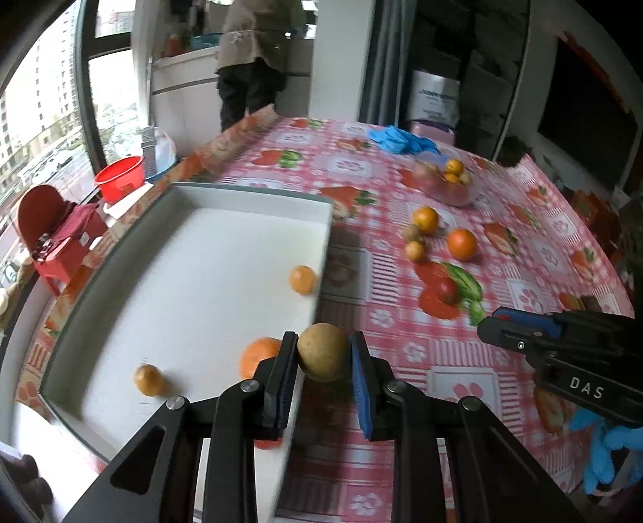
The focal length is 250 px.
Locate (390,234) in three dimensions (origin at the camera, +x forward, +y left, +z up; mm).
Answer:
(280, -76, 47)

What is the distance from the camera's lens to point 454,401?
6.20 inches

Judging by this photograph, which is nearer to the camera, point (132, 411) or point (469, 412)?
point (469, 412)

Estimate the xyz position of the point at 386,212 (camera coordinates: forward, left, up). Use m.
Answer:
(0.311, -0.081, 0.082)

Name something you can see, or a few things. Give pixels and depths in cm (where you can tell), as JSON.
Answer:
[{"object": "person", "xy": [257, 60]}, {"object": "brown kiwi", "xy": [324, 352], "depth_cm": 10.0}, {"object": "grey tray", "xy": [257, 192], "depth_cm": 26.0}]

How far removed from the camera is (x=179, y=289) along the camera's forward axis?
19.8 cm

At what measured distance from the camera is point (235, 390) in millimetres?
73

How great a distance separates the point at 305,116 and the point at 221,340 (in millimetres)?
1367

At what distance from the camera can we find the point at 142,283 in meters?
0.196

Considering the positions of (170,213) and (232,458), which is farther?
(170,213)

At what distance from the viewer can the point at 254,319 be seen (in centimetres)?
18.9

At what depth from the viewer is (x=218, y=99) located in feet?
3.686

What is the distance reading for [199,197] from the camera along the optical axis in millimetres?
270

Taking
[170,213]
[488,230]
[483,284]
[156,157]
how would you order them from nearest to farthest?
[483,284], [170,213], [488,230], [156,157]

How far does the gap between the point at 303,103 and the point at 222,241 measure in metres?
1.258

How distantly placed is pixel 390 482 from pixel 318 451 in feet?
0.179

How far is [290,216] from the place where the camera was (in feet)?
0.900

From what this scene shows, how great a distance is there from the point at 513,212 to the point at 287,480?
0.539 m
